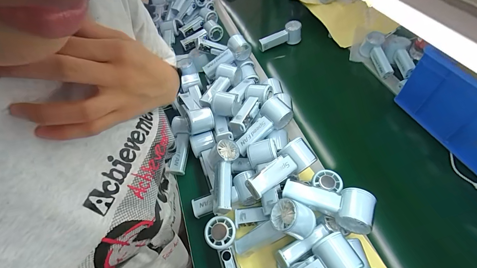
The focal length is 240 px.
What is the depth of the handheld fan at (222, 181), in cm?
50.1
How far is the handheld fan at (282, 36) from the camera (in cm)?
81.0
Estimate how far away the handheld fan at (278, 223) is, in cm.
43.5
